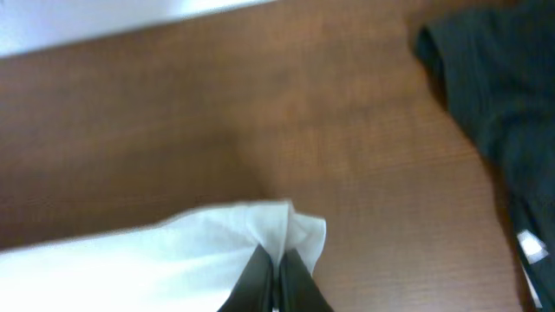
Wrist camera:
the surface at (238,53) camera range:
22.7 centimetres
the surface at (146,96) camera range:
23.0 centimetres
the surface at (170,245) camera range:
19.8 centimetres
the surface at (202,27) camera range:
23.3 centimetres
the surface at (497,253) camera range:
18.7 centimetres
